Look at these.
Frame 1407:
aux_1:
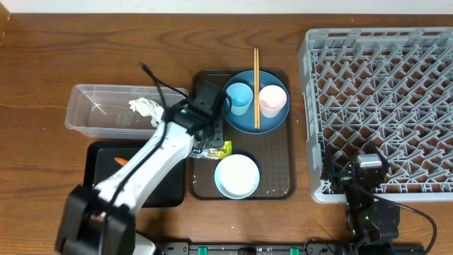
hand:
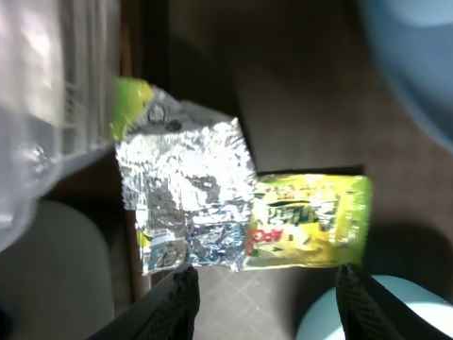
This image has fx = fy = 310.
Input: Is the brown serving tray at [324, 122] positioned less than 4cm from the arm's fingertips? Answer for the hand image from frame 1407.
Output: No.
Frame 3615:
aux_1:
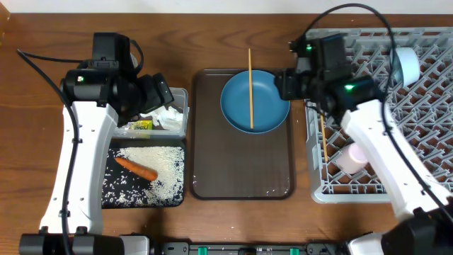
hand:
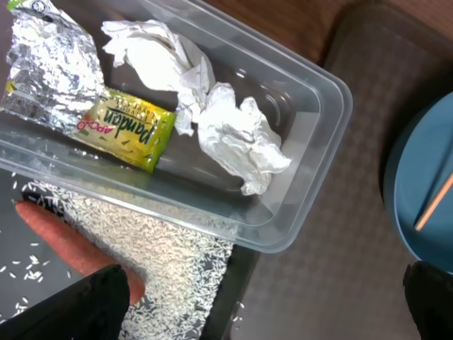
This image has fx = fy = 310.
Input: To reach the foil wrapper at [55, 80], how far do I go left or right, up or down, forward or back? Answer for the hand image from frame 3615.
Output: 16.4cm to the left, 3.1cm up and 17.4cm forward, gripper frame.
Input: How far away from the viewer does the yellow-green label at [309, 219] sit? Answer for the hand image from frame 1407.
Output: I'd say 17.3cm.
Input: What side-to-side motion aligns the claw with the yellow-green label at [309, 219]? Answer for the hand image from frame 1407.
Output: Roughly 2.6cm to the right for the yellow-green label at [309, 219].
